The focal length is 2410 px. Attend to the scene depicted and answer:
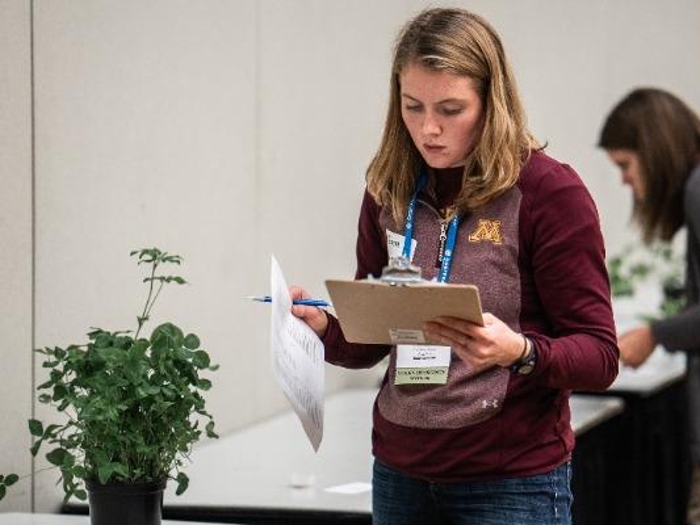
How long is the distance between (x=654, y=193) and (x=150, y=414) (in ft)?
10.2

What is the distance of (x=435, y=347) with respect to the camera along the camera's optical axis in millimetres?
3586

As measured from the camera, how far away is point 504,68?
3.59 m

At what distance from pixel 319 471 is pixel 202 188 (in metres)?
0.96

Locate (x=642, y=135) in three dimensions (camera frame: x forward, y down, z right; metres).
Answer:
(6.86, -0.36, 0.83)

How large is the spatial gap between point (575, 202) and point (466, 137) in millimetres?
215

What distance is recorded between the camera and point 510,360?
10.8 feet

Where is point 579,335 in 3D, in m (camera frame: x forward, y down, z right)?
(3.41, 0.10, 0.32)

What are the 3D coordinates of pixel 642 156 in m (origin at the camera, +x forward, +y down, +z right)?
(6.81, -0.30, 0.83)

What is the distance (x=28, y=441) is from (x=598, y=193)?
778cm

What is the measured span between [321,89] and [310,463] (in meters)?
2.10

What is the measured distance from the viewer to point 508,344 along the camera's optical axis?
3234 millimetres

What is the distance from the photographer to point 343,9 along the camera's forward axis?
25.8 feet

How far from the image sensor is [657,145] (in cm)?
675

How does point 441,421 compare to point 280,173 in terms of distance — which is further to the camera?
point 280,173

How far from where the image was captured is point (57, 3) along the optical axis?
16.1 feet

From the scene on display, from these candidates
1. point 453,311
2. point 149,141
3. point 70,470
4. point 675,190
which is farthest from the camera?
point 675,190

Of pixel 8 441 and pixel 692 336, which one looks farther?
pixel 692 336

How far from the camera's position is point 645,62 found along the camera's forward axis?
42.3 feet

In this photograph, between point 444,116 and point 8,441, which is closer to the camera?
point 444,116

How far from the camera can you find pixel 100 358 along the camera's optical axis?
390 centimetres

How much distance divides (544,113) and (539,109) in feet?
0.33

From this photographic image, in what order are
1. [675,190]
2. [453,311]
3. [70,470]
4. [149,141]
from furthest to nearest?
[675,190] → [149,141] → [70,470] → [453,311]
